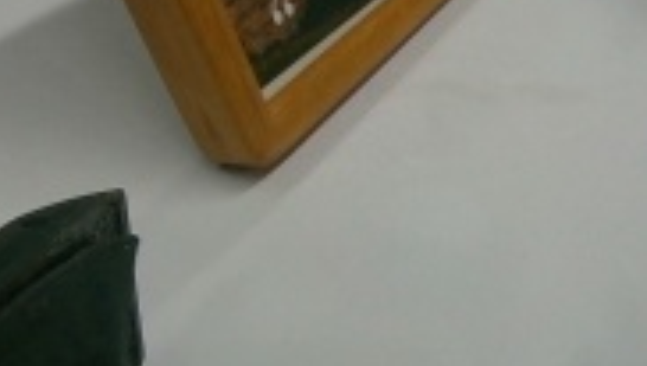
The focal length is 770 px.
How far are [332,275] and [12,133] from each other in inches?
4.13

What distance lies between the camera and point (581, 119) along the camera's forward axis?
0.791 ft

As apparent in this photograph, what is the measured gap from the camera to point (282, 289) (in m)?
0.19

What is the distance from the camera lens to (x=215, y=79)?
0.20 m

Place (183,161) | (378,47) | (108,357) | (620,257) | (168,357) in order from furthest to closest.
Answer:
(378,47)
(183,161)
(620,257)
(168,357)
(108,357)

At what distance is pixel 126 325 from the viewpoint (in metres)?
0.09

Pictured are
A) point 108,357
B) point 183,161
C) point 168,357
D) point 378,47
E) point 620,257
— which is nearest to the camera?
point 108,357

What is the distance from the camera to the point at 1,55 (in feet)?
0.85

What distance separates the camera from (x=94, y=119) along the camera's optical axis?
0.779 ft

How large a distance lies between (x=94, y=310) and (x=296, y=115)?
140 millimetres

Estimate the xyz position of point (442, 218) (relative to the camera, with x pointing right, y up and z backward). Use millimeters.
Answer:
(33, -10, -208)

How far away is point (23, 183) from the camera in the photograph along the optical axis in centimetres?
21.7

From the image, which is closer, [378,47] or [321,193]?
[321,193]

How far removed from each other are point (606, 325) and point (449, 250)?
0.144 feet

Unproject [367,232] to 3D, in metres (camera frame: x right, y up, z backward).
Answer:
(0.012, -0.013, -0.204)

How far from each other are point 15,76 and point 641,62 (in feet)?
0.68

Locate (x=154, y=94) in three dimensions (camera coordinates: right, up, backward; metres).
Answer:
(-0.051, 0.027, -0.247)

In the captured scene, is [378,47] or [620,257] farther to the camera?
[378,47]

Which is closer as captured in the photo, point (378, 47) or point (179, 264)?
point (179, 264)

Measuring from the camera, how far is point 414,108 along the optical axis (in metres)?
0.24

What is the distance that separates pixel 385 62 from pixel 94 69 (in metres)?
0.09

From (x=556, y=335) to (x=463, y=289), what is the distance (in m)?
0.03

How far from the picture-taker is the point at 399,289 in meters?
0.19
